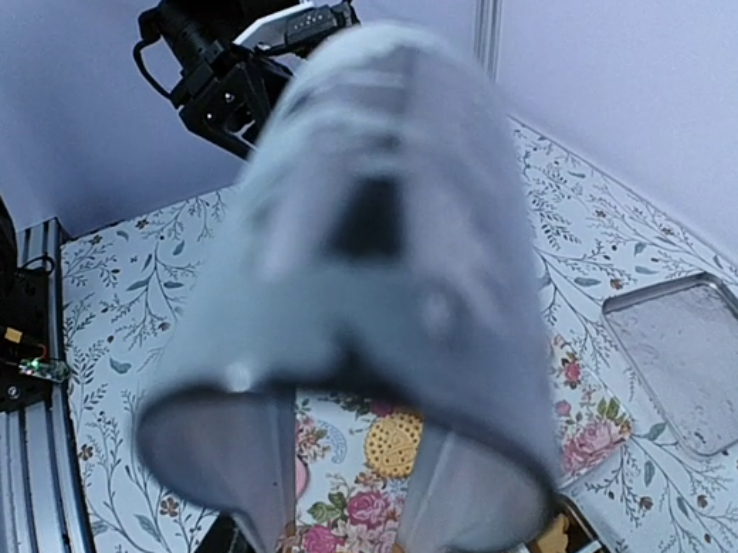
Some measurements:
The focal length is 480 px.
the brown cookie at (393, 438) distance from fingertips	24.5 cm
the tray at (706, 363) forward separation from the gripper tips along the gripper's pointing direction	21.9 cm
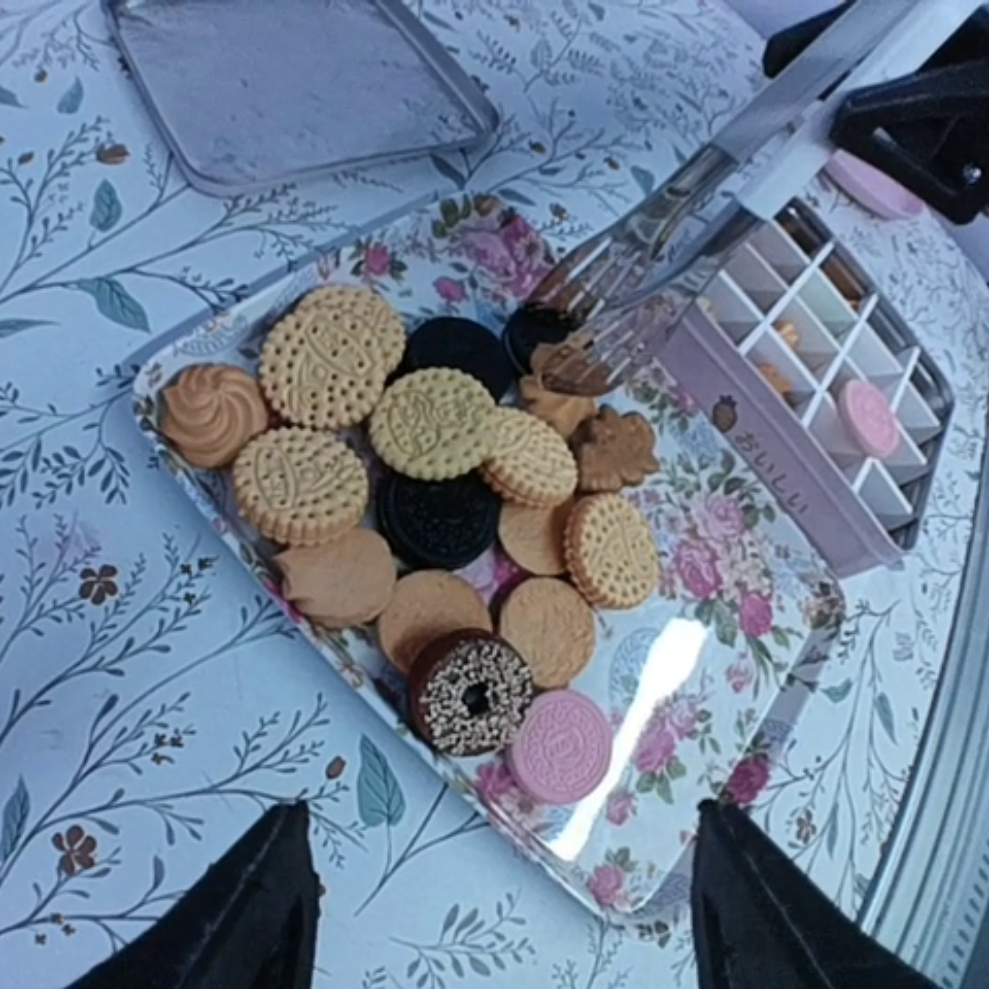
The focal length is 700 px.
the flowered tray at (689, 668) distance from fingertips	22.0 cm
the pink cookie at (561, 742) forward separation from the gripper tips along the gripper's pointing direction	12.4 cm
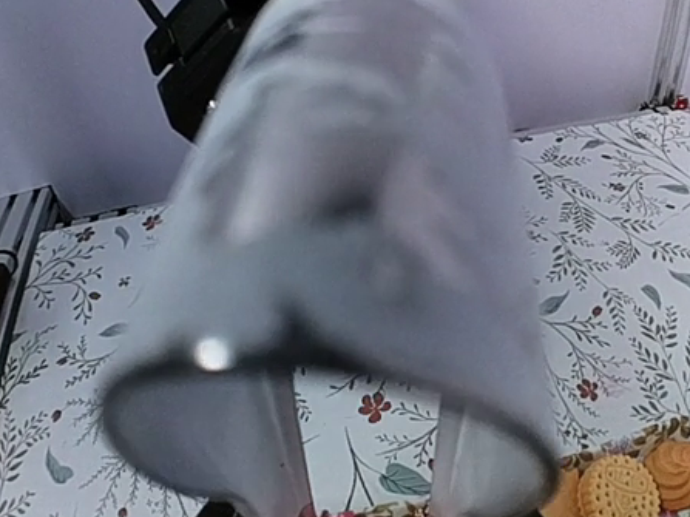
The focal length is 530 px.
the brown cookie at (681, 468) distance from fingertips	22.0 cm
